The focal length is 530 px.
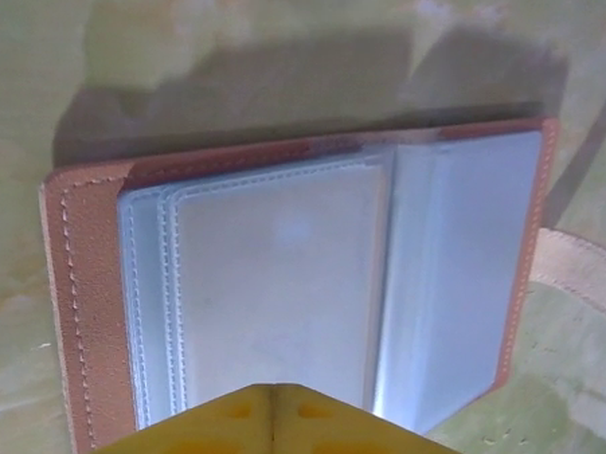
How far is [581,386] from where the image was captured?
28.1cm

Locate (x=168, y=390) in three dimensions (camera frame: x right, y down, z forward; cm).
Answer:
(-2.9, 3.5, 11.1)

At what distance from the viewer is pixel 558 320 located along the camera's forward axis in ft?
0.788

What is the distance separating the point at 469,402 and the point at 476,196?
78 millimetres

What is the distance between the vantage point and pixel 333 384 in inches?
5.41

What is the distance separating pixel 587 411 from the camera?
299mm

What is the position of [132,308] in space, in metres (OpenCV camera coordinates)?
(-0.034, 0.016, 0.102)

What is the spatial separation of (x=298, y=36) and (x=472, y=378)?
0.414 ft

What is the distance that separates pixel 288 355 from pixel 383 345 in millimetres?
34

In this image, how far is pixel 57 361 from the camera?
0.103 m

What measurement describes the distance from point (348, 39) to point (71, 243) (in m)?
0.077

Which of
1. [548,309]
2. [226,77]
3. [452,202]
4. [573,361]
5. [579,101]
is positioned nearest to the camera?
[226,77]

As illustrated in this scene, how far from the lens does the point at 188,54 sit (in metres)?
0.101

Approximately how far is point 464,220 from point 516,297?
55mm

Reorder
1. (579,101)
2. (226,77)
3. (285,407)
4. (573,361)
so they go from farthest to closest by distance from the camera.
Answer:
(573,361)
(579,101)
(226,77)
(285,407)

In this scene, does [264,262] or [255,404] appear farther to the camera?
[264,262]

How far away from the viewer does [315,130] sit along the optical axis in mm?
126

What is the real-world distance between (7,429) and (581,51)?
203 millimetres

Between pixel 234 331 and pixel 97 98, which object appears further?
pixel 234 331

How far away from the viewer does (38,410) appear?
104mm

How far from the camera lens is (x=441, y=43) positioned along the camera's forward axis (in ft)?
0.469

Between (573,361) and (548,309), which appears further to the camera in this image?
(573,361)

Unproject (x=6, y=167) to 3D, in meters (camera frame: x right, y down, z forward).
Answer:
(-0.051, -0.010, 0.087)
